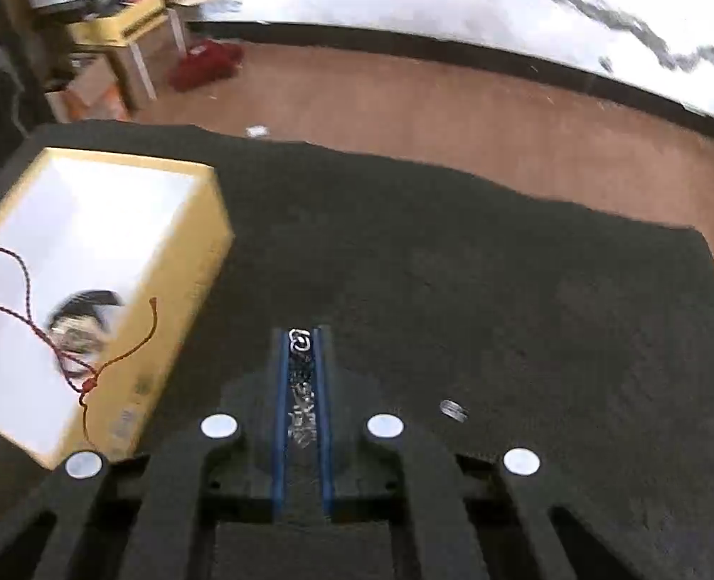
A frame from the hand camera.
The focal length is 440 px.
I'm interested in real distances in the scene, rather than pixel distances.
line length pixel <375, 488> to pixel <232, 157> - 21.6 inches
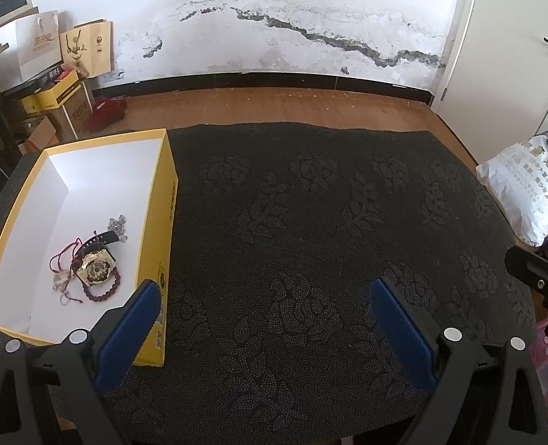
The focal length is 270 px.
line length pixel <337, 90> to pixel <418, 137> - 48.1 inches
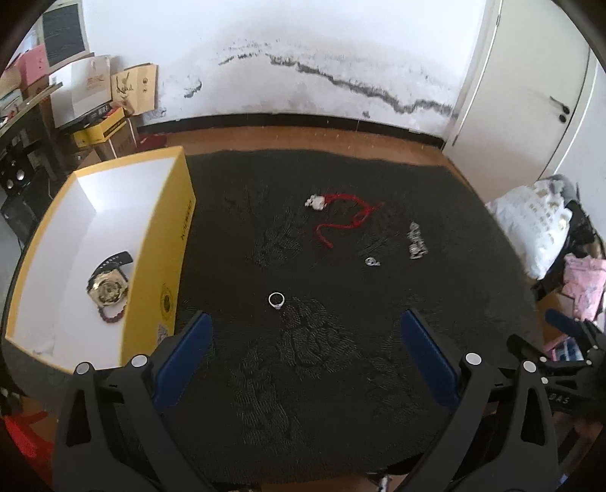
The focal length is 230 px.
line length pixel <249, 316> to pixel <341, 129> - 63.7 inches
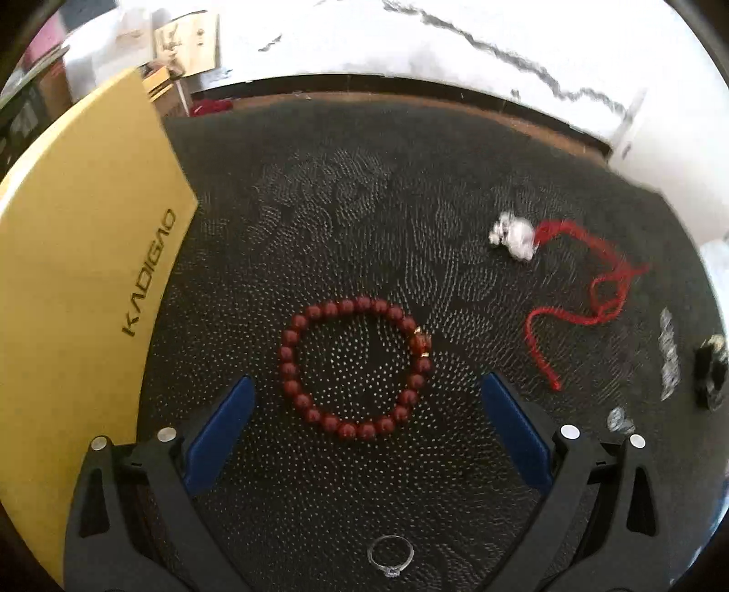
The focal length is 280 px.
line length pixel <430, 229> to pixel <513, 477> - 5.5 inches
